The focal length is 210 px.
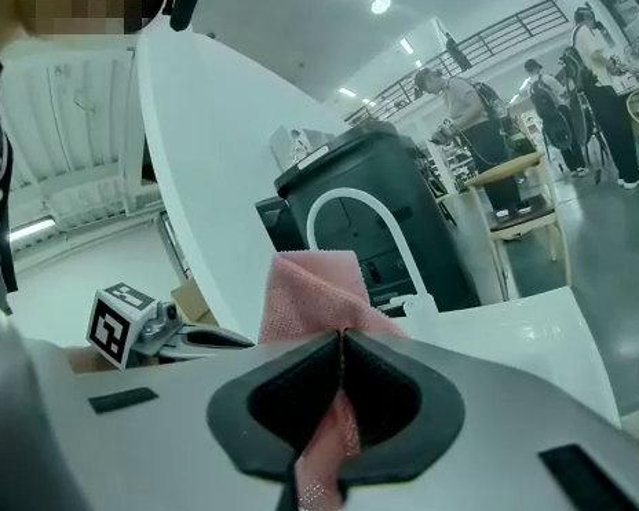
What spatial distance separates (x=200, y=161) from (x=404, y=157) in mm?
714

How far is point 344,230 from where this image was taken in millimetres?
758

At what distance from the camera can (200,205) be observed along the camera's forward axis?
61.6 cm

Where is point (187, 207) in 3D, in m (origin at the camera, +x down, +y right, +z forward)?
(-0.138, -0.410, 0.588)

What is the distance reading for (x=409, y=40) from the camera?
3255 millimetres

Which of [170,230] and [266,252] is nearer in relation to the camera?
[266,252]

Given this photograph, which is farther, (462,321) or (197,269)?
(197,269)

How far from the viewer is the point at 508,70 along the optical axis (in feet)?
8.277

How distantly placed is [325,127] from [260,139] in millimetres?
1503

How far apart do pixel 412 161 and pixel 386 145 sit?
11.7 cm

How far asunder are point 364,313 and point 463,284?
73.7 cm

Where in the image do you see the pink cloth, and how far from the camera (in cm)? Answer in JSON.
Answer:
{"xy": [311, 295], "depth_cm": 11.5}

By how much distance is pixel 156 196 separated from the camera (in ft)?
8.625

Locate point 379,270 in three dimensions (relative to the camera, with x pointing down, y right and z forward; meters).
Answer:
(0.058, 0.216, 0.738)

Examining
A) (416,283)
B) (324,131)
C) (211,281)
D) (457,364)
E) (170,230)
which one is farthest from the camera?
(324,131)

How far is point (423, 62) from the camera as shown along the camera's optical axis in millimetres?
3863

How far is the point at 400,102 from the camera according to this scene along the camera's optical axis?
15.028 feet

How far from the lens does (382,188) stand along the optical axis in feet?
2.144
